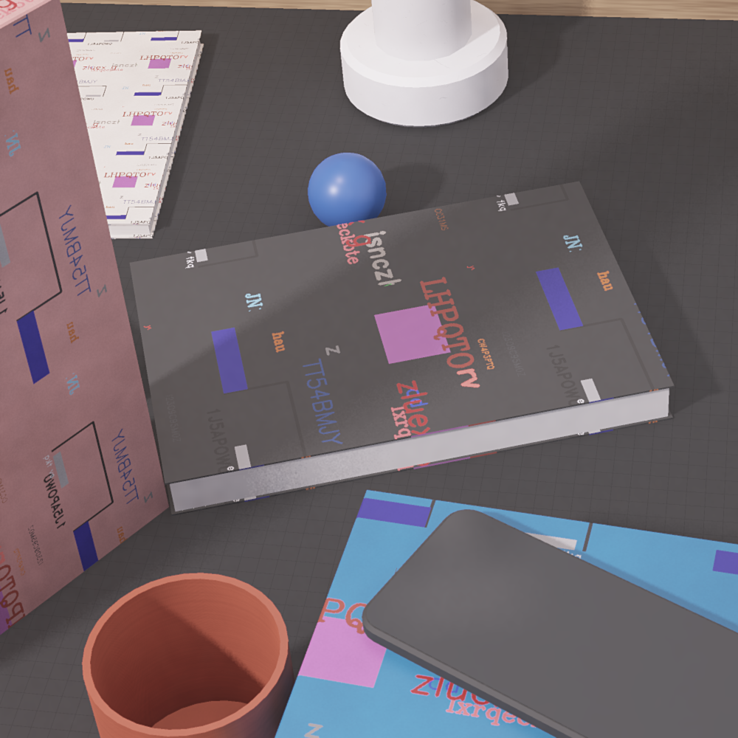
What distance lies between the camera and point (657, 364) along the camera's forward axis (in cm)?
92.4

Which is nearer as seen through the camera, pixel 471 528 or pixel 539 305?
pixel 471 528

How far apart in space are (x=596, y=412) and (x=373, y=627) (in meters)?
0.23

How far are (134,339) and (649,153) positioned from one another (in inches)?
12.35

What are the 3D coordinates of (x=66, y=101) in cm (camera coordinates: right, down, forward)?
(-11.8, -10.4, 74.5)

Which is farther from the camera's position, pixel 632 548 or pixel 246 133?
pixel 246 133

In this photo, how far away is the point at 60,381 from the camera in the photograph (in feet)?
2.67

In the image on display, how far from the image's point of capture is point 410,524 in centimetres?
77.0

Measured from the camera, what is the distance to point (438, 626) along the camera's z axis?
720mm

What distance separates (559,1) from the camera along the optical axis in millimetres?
1189

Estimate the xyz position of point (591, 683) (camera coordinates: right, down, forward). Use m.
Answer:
(0.081, 0.114, 0.695)

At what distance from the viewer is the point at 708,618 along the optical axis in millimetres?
723

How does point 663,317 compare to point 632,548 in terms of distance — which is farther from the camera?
point 663,317

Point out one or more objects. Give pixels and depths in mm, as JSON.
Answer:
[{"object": "book", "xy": [390, 347], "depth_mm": 948}]

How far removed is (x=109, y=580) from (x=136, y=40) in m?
0.44

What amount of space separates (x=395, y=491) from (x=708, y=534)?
148 millimetres

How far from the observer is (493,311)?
962 mm
